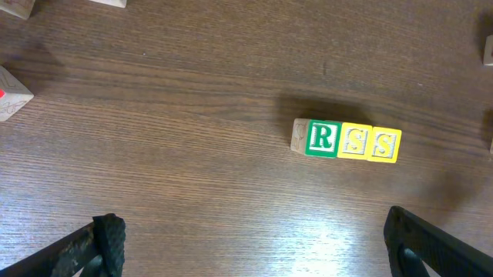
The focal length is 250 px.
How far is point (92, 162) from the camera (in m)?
0.201
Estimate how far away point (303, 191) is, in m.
0.243
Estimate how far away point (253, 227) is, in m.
0.237
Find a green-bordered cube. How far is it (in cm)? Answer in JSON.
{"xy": [316, 133], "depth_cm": 20.5}
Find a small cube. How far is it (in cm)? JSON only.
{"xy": [384, 142], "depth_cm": 22.0}
